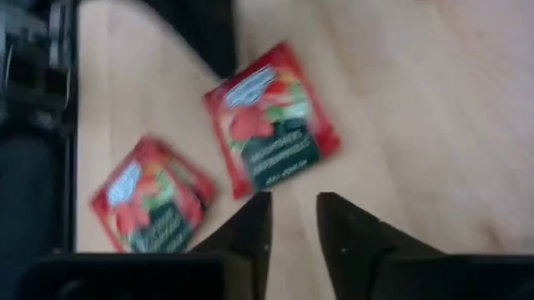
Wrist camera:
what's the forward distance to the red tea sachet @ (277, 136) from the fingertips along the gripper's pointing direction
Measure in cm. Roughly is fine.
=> 5cm.
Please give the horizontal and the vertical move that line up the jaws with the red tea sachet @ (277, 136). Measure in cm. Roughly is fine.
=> Left: 1cm and up: 1cm.
